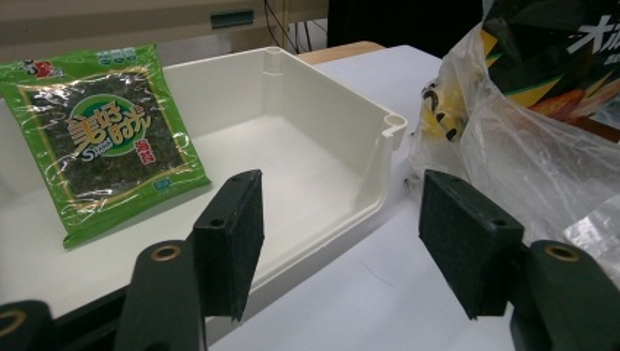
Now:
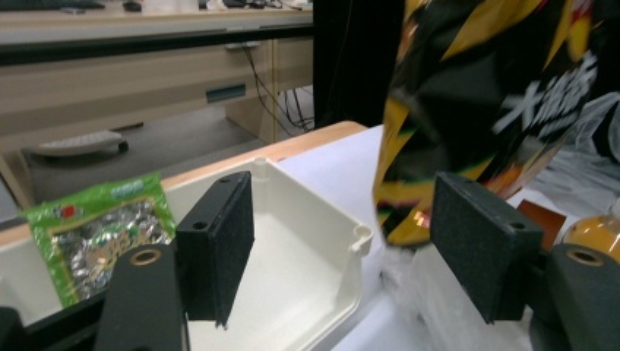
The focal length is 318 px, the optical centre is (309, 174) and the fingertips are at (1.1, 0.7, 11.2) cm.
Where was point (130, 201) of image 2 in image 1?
[121, 70]
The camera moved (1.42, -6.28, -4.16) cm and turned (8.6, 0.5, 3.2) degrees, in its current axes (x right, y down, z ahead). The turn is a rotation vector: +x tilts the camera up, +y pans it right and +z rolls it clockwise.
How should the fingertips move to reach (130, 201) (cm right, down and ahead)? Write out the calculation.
Same point in image 1: (121, 70)
Lens distortion: small
With the camera's turn undone = (121, 70) rotated by (-8.6, -0.5, -3.2) degrees = (120, 131)
Parallax in y = 131 − 201 = -70 px
Pixels from centre = 131 − 174 = -43 px
Depth = (focal length × move down − pixels from centre × move ahead) / parallax = (318 × (-6.28) − (-43) × (-4.16)) / (-70) = (-1997.04 − 178.88) / (-70) = -2175.92 / (-70) = 31.1 cm
Right of the camera = (x − centre x) × depth / focal length = (130 − 309) × 31.1 / 318 = -17.5 cm
Down from the camera = (y − centre y) × depth / focal length = (201 − 174) × 31.1 / 318 = 2.6 cm
Offset = (right, down, depth) − fingertips = (-17.5, 2.6, 31.1) − (1.1, 0.7, 11.2) = (-18.6, 1.9, 19.9) cm
Is that point where the fingertips would close? no
